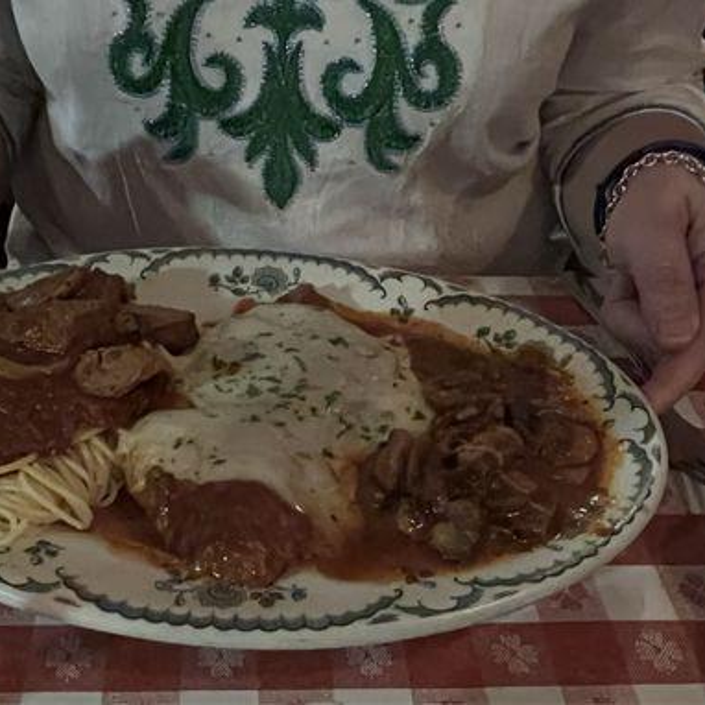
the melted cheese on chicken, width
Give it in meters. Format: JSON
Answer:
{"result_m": 0.142}
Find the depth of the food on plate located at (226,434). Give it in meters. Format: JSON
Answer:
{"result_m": 0.767}
